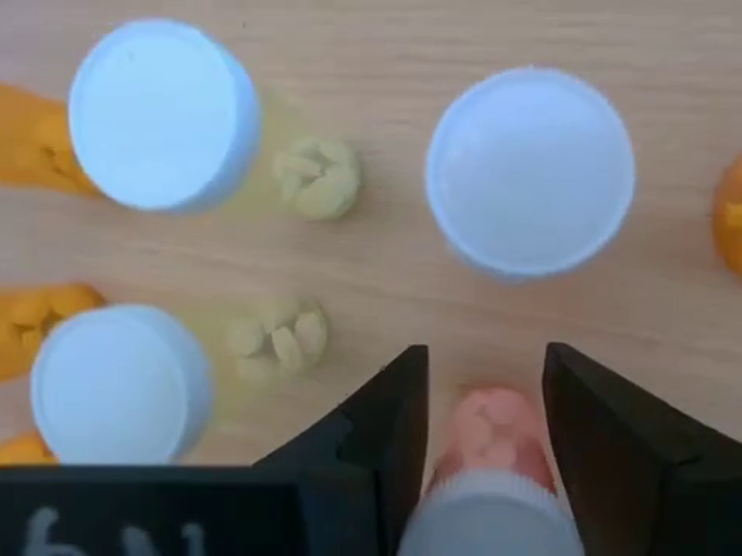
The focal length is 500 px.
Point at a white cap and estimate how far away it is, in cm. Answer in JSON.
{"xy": [164, 99], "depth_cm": 7.3}
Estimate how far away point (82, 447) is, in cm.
7.4
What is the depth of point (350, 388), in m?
0.141
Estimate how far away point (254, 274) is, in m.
0.146
